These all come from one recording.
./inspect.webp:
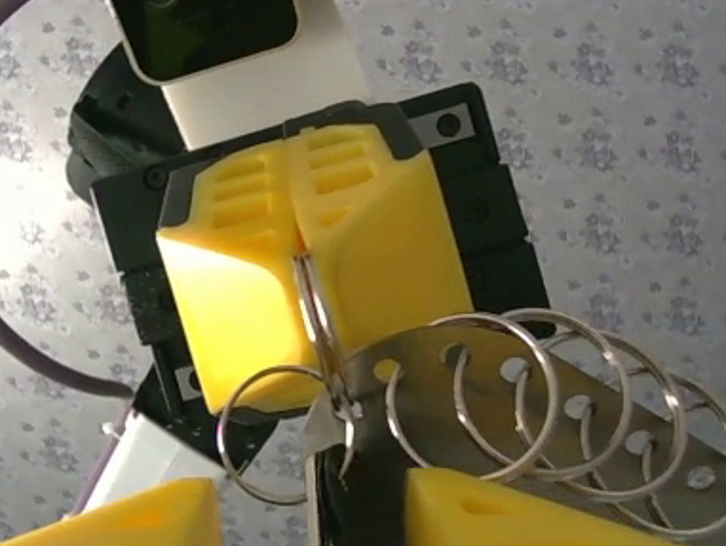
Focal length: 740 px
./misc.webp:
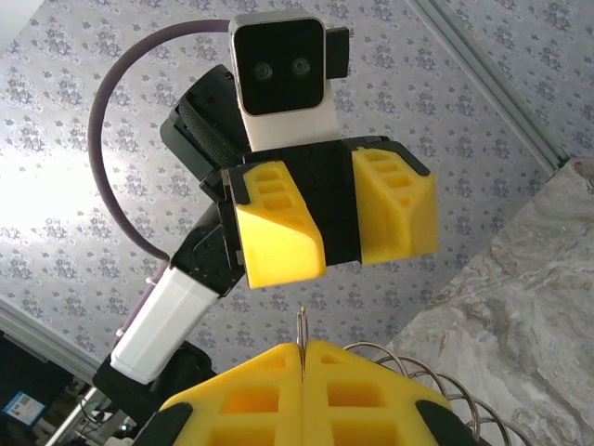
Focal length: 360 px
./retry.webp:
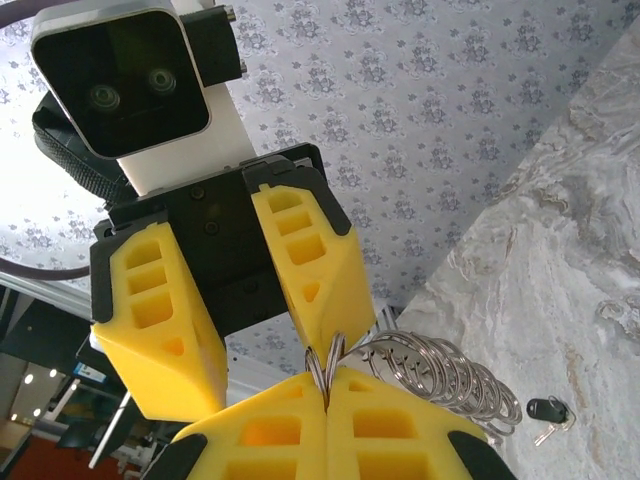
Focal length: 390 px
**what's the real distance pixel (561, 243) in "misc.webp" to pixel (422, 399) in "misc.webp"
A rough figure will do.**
0.70 m.

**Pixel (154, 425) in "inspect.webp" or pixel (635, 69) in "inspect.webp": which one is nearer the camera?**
Pixel (154, 425) in "inspect.webp".

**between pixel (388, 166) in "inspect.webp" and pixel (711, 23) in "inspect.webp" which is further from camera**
Pixel (711, 23) in "inspect.webp".

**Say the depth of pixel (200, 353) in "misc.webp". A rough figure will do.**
0.47 m.

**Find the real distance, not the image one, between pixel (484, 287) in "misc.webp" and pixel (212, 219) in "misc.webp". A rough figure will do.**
0.58 m.

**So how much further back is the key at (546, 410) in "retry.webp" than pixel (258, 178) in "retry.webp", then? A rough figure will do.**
0.27 m.

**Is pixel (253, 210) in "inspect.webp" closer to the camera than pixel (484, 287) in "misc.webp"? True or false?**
True.

